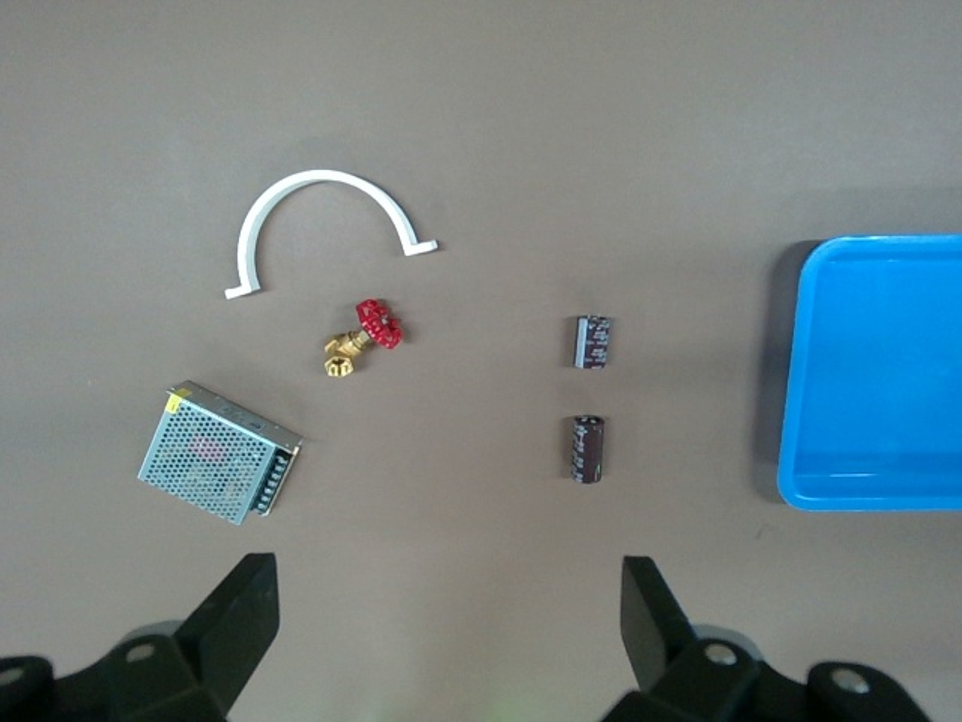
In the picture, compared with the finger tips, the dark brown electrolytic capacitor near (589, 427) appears higher.
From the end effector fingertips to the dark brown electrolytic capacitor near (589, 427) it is 0.407 meters.
